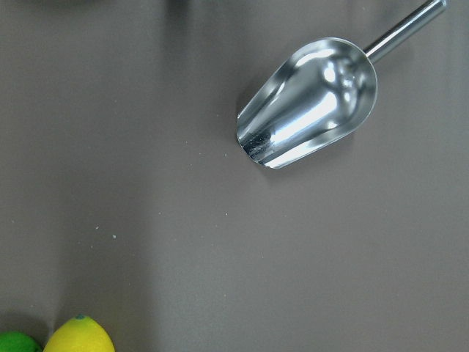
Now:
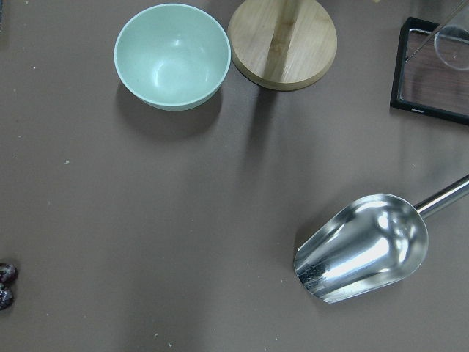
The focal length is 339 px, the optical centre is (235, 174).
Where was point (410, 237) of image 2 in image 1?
[358, 87]
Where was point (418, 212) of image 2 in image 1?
[366, 55]
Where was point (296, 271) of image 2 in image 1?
[239, 142]
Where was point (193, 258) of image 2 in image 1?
[123, 143]
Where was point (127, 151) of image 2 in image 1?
[18, 26]
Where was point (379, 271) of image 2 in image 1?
[328, 128]
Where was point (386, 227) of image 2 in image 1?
[333, 80]
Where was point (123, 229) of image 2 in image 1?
[34, 121]
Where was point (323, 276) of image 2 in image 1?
[269, 142]
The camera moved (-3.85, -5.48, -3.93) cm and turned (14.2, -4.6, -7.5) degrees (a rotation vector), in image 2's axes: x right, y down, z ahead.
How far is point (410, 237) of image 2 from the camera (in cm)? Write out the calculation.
In image 1: (358, 87)
Lens distortion: small
Without the rotation = (358, 87) rotated by (-14.2, 4.6, 7.5) degrees = (391, 190)
Parallax in y = 190 − 237 = -47 px
Pixels from centre = 190 − 174 = 16 px
Depth = (focal length × move down − pixels from centre × move ahead) / parallax = (339 × (-5.48) − 16 × (-3.93)) / (-47) = (-1857.72 − (-62.88)) / (-47) = -1794.84 / (-47) = 38.2 cm
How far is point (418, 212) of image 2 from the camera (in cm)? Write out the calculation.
In image 1: (366, 55)
Lens distortion: small
Without the rotation = (366, 55) rotated by (-14.2, 4.6, 7.5) degrees = (400, 160)
Parallax in y = 160 − 212 = -52 px
Pixels from centre = 160 − 174 = -14 px
Depth = (focal length × move down − pixels from centre × move ahead) / parallax = (339 × (-5.48) − (-14) × (-3.93)) / (-52) = (-1857.72 − 55.02) / (-52) = -1912.74 / (-52) = 36.8 cm
